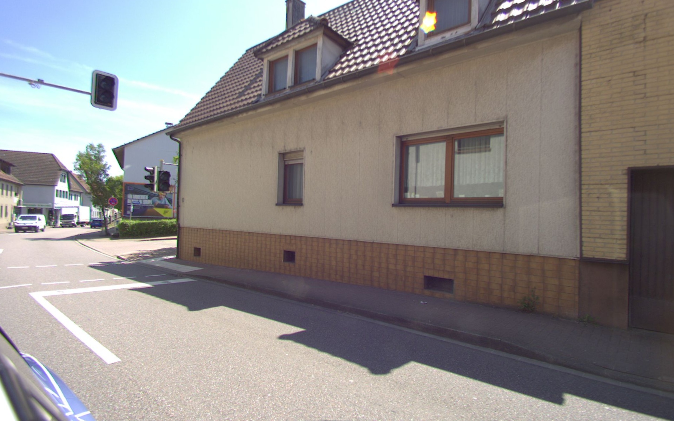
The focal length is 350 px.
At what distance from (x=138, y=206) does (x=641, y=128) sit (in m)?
31.4

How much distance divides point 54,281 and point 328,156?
6.93 meters

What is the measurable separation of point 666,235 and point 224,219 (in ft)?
33.2

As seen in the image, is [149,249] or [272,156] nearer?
[272,156]

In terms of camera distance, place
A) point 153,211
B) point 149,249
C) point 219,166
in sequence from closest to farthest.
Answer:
point 219,166, point 149,249, point 153,211

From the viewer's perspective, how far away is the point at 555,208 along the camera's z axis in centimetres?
524

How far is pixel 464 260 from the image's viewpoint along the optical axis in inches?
242

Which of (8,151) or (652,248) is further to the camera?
(8,151)

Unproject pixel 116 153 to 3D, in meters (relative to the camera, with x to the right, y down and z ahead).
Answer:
(-18.09, -4.61, 29.43)

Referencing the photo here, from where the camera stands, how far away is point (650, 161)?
15.0 feet

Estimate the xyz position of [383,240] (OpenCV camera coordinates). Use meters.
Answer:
(1.07, 0.63, 7.26)

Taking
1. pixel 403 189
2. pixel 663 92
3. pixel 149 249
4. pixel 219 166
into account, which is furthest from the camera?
pixel 149 249

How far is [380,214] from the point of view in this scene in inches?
288

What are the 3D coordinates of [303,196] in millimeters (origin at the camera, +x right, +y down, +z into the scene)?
(-726, -329, 9069)

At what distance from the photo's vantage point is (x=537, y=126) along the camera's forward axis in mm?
5428

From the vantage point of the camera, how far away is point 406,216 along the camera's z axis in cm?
687

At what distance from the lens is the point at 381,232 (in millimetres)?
7263

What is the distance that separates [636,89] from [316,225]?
20.2ft

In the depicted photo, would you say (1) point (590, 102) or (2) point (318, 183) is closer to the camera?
(1) point (590, 102)

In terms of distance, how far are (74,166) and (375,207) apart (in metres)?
30.7

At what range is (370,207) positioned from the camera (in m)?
7.52

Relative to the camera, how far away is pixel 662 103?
4.45 metres

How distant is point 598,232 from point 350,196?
4.49 metres
